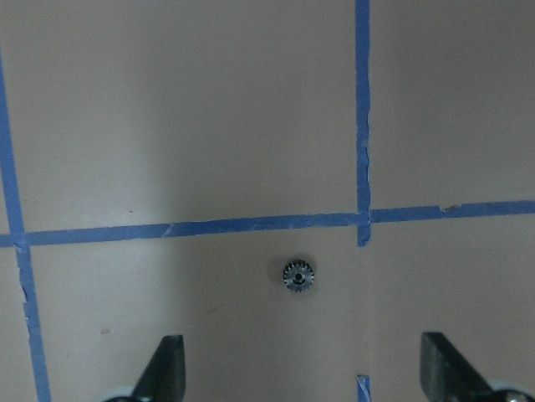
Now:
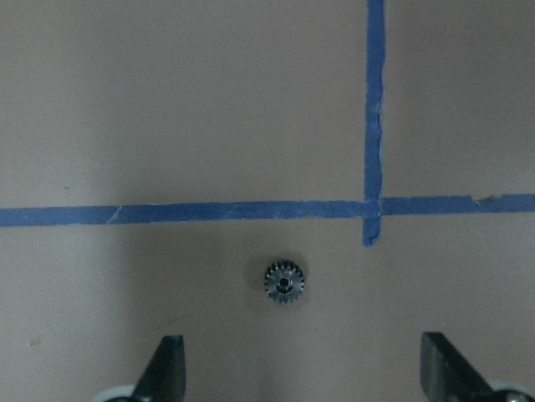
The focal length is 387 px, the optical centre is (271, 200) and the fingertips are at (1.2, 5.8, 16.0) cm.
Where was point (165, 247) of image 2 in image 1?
[206, 254]
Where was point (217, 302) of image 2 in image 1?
[247, 294]
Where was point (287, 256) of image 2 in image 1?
[300, 257]
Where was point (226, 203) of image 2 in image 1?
[253, 218]
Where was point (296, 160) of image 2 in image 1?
[304, 183]
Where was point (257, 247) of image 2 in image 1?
[277, 250]
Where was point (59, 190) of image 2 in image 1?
[125, 213]
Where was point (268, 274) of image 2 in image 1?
[286, 270]
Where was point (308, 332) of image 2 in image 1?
[318, 315]
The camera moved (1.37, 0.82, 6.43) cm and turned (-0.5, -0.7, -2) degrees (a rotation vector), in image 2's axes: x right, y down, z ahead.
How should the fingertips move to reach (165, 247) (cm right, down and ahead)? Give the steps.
Same point in image 1: (206, 254)
Lens distortion: small
Without the rotation = (206, 254) rotated by (0.5, 0.7, 2) degrees = (209, 248)
Disparity in x = 209 − 165 = 44 px
Pixels from centre = 209 − 271 = -62 px
Depth = (focal length × move right − pixels from centre × move ahead) ÷ disparity = (387 × 1.37 − (-62) × 6.43) ÷ 44 = (530.19 − (-398.66)) ÷ 44 = 928.85 ÷ 44 = 21.1 cm
Right of the camera = (x − centre x) × depth ÷ focal length = (165 − 271) × 21.1 ÷ 387 = -5.8 cm
Down from the camera = (y − centre y) × depth ÷ focal length = (247 − 200) × 21.1 ÷ 387 = 2.6 cm
From the fingertips = (right, down, depth) − fingertips = (-5.8, 2.6, 21.1) − (1.2, 5.8, 16.0) = (-7.0, -3.2, 5.1) cm
Between the fingers? no
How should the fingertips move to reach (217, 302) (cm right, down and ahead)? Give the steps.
Same point in image 1: (247, 294)
Lens distortion: small
Without the rotation = (247, 294) rotated by (0.5, 0.7, 2) degrees = (249, 290)
Disparity in x = 249 − 217 = 32 px
Pixels from centre = 249 − 271 = -22 px
Depth = (focal length × move right − pixels from centre × move ahead) ÷ disparity = (387 × 1.37 − (-22) × 6.43) ÷ 32 = (530.19 − (-141.46)) ÷ 32 = 671.65 ÷ 32 = 21.0 cm
Right of the camera = (x − centre x) × depth ÷ focal length = (217 − 271) × 21.0 ÷ 387 = -2.9 cm
Down from the camera = (y − centre y) × depth ÷ focal length = (302 − 200) × 21.0 ÷ 387 = 5.5 cm
From the fingertips = (right, down, depth) − fingertips = (-2.9, 5.5, 21.0) − (1.2, 5.8, 16.0) = (-4.1, -0.3, 5.0) cm
Between the fingers? no
